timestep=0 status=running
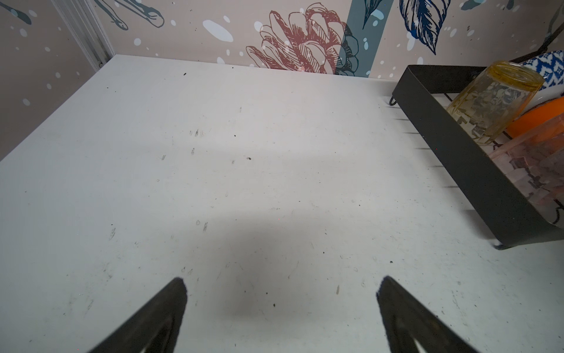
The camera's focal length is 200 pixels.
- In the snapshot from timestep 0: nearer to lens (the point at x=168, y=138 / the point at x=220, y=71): the point at x=168, y=138
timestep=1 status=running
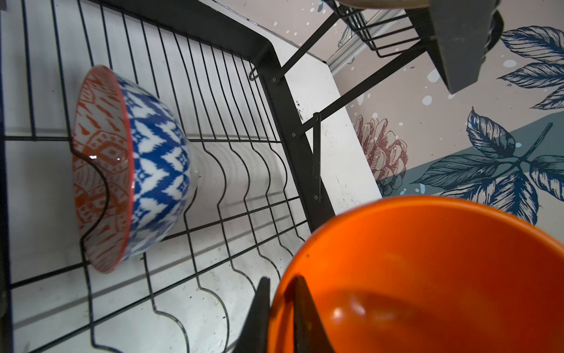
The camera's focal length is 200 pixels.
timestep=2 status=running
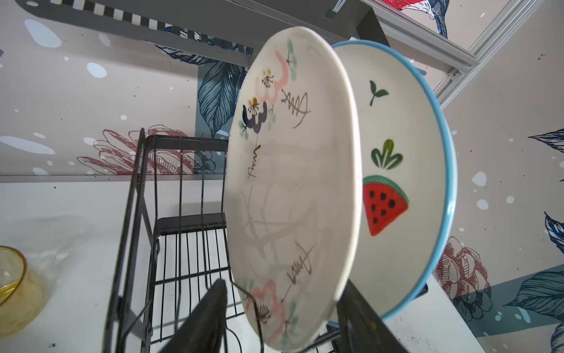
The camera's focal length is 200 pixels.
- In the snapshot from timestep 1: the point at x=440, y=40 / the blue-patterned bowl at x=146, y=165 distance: 14.6cm
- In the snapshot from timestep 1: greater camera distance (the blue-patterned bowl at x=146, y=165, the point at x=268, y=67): the point at x=268, y=67
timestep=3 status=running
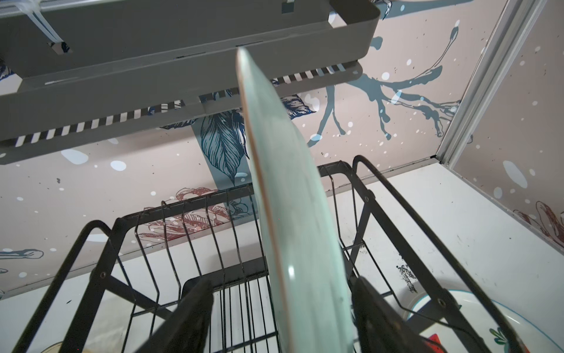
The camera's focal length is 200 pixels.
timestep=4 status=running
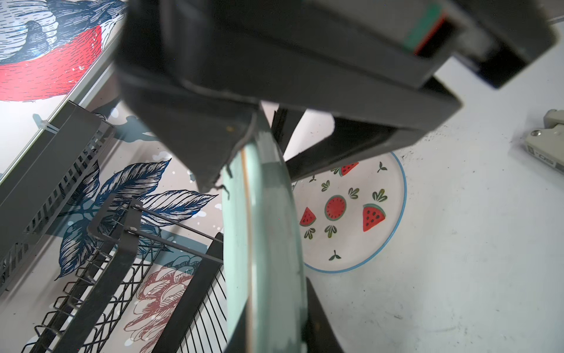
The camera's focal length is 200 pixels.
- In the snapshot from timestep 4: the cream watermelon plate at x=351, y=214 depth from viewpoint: 28.9cm
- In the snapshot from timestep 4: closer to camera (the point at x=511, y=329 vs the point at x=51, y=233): the point at x=511, y=329
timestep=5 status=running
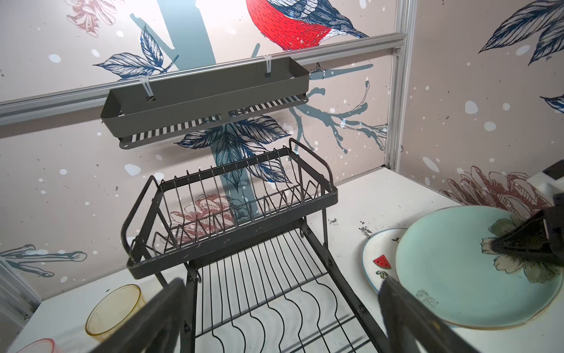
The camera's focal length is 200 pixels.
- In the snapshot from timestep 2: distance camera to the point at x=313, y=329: 8.9cm
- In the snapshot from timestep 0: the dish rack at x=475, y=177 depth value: 26.1cm
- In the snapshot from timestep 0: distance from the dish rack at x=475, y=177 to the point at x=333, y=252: 21.5cm
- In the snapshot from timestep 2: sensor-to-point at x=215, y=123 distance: 45.8cm
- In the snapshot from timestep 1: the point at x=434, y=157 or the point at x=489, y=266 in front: the point at x=489, y=266
